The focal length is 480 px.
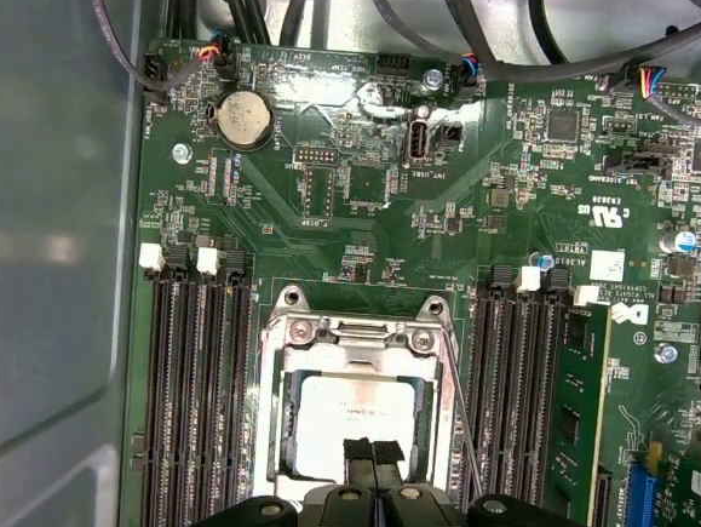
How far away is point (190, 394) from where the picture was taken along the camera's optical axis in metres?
0.183

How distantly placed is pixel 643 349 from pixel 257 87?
183 mm

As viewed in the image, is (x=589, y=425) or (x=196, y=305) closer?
(x=589, y=425)

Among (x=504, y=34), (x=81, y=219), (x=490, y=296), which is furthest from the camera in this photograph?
(x=504, y=34)

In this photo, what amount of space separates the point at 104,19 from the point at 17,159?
2.22 inches

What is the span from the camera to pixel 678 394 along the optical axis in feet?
0.621

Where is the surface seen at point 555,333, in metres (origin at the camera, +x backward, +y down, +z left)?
(-0.183, 0.027, -0.078)

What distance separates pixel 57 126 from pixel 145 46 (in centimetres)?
6.4

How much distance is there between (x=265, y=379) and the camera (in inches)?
7.25

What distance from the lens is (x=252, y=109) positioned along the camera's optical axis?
0.179 metres

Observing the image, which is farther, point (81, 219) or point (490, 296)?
point (490, 296)

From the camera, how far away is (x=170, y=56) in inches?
7.25

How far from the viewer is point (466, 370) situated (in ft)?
0.611

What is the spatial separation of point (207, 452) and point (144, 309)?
0.061 metres

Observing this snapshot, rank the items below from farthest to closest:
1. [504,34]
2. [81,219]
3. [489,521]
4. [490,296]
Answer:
1. [504,34]
2. [490,296]
3. [81,219]
4. [489,521]

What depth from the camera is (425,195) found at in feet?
0.613

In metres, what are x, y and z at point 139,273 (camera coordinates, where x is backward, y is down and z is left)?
(-0.183, 0.004, 0.081)

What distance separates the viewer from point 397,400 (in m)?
0.178

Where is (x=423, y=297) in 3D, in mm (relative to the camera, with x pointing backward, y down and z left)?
(-187, 13, -28)

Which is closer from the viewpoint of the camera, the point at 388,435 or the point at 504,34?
the point at 388,435

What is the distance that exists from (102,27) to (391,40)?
10.9cm

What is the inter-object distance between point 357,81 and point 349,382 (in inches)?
4.51

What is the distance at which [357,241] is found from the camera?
0.612ft
